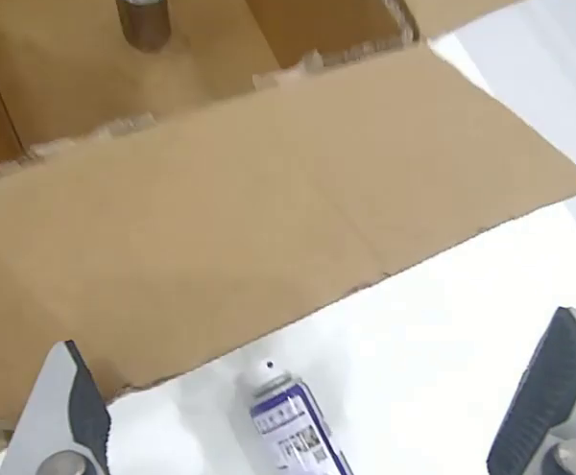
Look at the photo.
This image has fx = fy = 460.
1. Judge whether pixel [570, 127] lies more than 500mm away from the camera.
yes
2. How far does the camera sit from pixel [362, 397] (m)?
about 0.340m
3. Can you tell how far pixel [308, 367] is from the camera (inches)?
about 13.5in
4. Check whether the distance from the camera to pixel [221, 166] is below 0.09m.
no
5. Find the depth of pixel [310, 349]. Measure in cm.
about 34.7cm
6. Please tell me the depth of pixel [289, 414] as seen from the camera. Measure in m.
about 0.288m
